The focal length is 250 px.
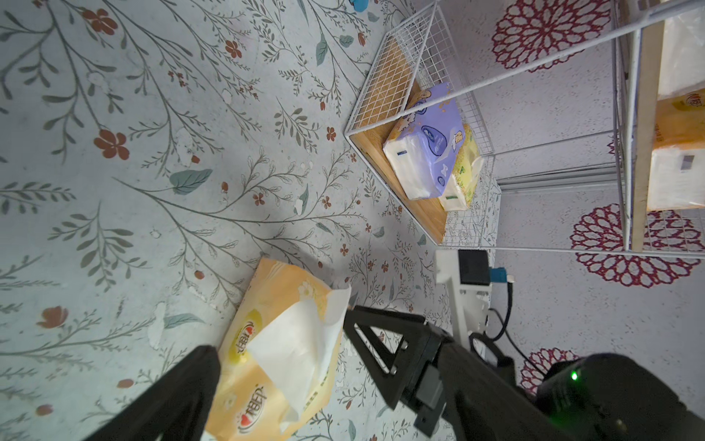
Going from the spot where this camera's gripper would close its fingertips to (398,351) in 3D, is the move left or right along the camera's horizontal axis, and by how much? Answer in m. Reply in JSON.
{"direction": "right", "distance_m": 0.057}

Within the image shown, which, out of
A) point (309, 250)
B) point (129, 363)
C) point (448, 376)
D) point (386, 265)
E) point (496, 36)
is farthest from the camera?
point (496, 36)

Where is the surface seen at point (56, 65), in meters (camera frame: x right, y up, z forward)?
(-0.168, 0.086, 0.148)

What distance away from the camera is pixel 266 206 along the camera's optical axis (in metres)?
0.238

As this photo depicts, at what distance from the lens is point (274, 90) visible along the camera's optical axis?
246mm

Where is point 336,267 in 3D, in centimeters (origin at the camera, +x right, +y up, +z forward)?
(0.1, -5.6, 29.8)

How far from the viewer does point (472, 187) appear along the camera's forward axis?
0.458m

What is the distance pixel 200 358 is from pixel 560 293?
889 mm

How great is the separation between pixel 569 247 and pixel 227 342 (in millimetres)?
899

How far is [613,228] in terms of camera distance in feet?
2.120

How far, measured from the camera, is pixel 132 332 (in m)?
0.170

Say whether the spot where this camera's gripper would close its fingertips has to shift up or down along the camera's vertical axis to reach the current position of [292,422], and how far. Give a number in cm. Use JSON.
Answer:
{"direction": "down", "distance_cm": 8.3}

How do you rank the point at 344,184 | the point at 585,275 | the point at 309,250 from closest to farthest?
the point at 309,250, the point at 344,184, the point at 585,275

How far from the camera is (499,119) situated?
2.096ft

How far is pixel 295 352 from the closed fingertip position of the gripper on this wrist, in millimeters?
82

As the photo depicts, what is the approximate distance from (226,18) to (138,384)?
27.9 centimetres

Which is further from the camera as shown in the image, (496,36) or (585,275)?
(585,275)

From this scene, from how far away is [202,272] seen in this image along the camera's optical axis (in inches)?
7.86

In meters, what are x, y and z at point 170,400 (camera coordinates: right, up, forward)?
(-0.047, -0.049, 0.070)

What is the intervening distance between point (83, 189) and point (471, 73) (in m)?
0.692

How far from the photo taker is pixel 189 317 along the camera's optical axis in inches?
7.60

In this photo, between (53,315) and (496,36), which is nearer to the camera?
(53,315)

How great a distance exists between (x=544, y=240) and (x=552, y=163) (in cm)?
21.3

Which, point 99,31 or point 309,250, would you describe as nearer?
point 99,31

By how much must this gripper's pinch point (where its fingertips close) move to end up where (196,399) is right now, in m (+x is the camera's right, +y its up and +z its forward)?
(-0.047, -0.007, -0.012)

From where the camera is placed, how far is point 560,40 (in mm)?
463

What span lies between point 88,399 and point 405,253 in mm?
371
